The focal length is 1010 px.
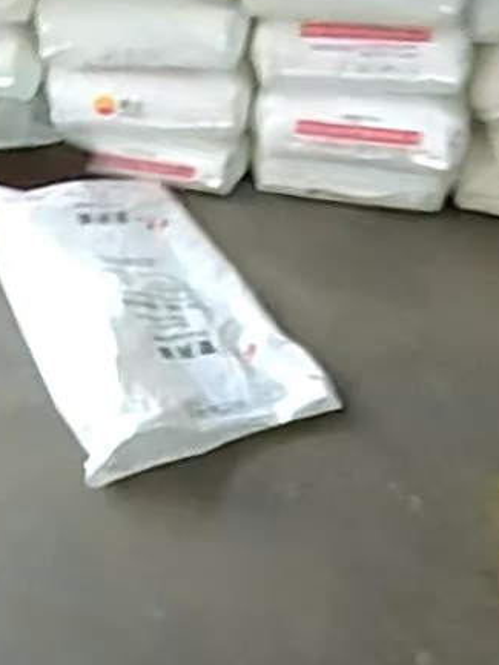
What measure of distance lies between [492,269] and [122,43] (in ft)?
2.79

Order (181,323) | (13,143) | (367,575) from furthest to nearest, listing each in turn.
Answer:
1. (13,143)
2. (181,323)
3. (367,575)

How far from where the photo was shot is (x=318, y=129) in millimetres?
1884

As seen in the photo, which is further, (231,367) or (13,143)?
(13,143)

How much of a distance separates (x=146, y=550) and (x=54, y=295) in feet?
1.50

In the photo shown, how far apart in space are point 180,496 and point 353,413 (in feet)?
1.05

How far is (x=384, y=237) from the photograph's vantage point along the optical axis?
2.06 metres

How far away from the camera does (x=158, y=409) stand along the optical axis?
1.53m

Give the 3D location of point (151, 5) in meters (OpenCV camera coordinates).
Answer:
(-0.177, -0.592, 1.772)

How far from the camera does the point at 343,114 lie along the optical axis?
1.86m

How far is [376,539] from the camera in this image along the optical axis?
1.57 metres

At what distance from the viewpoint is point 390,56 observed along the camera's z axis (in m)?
1.78

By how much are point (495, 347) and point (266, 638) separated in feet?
2.47

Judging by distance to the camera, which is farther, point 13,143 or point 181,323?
point 13,143

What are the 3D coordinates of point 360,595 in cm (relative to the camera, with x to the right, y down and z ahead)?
(15.8, 37.7, 151.5)

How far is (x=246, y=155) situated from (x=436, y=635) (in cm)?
94.4

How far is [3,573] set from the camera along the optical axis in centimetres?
147.3

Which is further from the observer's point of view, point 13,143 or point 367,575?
point 13,143

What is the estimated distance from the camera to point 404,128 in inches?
72.37

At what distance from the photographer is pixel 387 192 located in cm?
192.7

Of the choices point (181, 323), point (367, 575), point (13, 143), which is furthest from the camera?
point (13, 143)

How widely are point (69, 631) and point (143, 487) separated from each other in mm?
244

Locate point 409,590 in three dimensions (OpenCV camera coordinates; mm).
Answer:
(228, 368, 1514)
